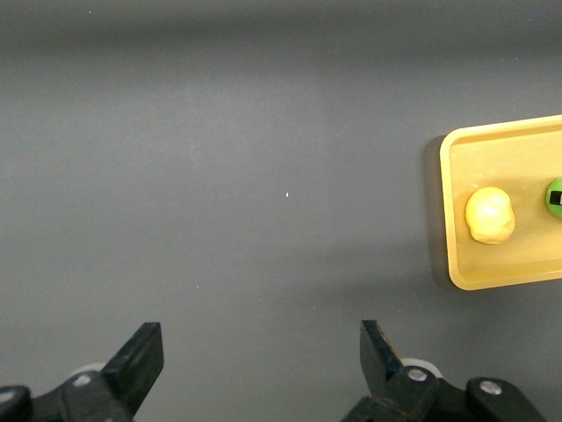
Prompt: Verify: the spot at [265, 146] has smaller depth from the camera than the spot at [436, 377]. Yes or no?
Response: no

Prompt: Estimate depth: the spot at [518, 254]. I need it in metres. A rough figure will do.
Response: 0.58

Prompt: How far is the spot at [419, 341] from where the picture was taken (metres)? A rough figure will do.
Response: 0.60

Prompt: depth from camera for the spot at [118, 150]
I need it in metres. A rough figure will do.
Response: 0.56

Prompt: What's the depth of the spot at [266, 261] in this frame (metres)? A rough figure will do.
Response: 0.58

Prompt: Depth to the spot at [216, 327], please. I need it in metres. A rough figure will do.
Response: 0.59

